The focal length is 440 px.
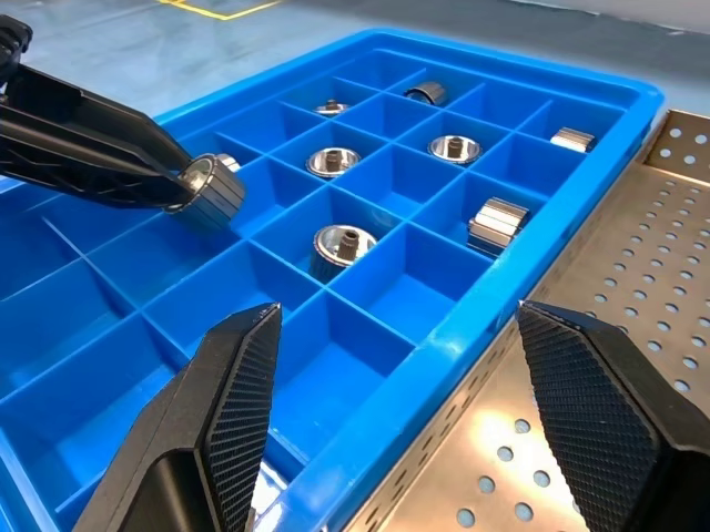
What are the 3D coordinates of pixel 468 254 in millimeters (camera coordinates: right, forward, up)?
(54, 198, 5)

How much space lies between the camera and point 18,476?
0.128m

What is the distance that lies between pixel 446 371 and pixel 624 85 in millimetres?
248

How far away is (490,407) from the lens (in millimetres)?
186

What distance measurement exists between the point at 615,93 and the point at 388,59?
0.172 m

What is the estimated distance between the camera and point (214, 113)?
0.945ft

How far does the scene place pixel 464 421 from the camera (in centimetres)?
18.2

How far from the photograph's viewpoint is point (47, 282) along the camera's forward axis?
7.69 inches

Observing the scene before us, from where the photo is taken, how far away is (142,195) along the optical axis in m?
0.187

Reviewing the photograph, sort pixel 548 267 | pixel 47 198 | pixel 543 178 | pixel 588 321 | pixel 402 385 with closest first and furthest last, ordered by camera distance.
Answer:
pixel 588 321 < pixel 402 385 < pixel 548 267 < pixel 47 198 < pixel 543 178

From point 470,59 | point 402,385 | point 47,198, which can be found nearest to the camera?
point 402,385

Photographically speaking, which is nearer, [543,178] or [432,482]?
[432,482]

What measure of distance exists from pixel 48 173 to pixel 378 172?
6.82 inches

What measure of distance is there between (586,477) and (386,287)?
0.156 metres

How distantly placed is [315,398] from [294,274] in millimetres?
55

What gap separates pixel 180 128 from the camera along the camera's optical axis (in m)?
0.272

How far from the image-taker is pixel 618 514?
66mm

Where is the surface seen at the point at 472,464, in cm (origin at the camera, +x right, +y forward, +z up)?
(4.8, 17.0, -7.8)

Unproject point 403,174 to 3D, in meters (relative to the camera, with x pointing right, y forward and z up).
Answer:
(0.035, 0.276, 0.057)

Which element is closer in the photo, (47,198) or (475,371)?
(475,371)

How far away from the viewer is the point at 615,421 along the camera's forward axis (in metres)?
0.068

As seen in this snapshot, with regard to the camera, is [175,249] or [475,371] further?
[175,249]

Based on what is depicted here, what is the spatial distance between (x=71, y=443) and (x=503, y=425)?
0.178 m
